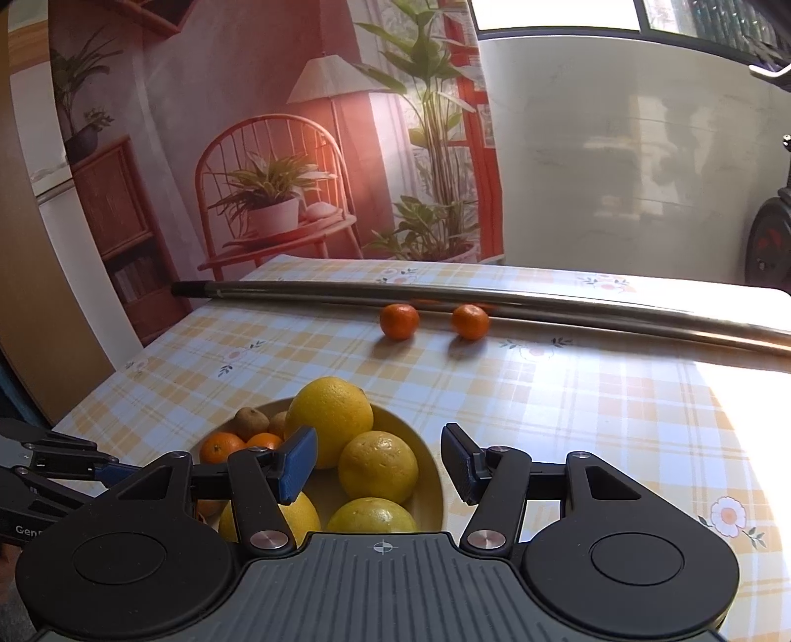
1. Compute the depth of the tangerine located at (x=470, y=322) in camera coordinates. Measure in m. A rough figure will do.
about 0.33 m
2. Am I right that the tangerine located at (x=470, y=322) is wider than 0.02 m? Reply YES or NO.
YES
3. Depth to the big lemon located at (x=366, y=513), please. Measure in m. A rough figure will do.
about 0.16 m
